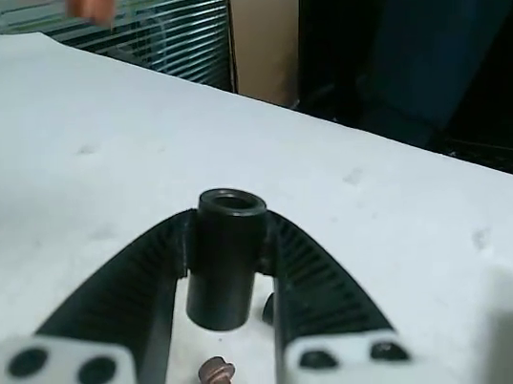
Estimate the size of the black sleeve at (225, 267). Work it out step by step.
Real span ≈ 4.1 cm
Opposite edges: (218, 330), (234, 189)
Span in pixels = √((234 - 218)² + (330 - 189)²) = 142 px
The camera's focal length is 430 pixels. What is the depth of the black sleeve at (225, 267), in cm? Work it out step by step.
Distance = focal length · real span / span in pixels = 430 · 4.1 / 142 = 12.4 cm
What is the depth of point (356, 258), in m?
0.290
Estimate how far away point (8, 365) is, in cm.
7.0
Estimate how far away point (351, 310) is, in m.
0.088
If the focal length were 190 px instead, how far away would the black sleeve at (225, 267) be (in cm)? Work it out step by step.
Distance = focal length · real span / span in pixels = 190 · 4.1 / 142 = 5.5 cm
